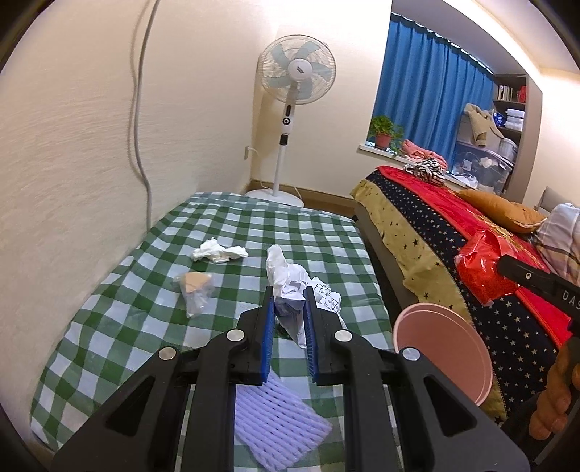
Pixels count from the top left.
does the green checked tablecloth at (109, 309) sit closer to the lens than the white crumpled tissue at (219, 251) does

Yes.

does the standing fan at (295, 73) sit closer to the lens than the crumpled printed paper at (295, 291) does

No.

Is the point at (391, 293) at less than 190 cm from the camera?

Yes.

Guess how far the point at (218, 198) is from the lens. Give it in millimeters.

Approx. 612 mm.

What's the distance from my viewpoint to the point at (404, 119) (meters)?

Approx. 1.880 m.

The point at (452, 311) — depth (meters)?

Approx. 0.370 m.

